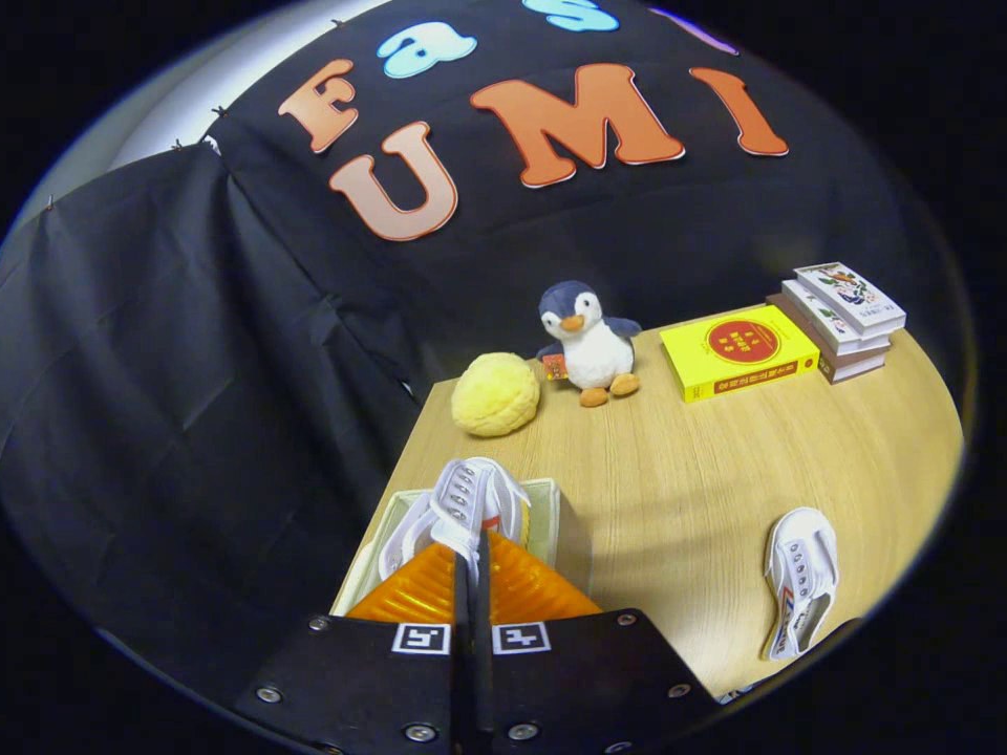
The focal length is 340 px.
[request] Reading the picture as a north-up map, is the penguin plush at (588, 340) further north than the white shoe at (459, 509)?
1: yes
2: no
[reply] 1
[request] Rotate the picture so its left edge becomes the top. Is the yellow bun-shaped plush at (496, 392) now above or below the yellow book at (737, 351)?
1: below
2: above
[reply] 2
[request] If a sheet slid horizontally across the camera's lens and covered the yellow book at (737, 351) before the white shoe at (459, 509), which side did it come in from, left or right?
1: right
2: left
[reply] 1
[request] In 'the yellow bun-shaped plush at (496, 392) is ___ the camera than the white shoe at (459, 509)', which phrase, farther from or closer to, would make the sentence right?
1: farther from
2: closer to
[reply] 1
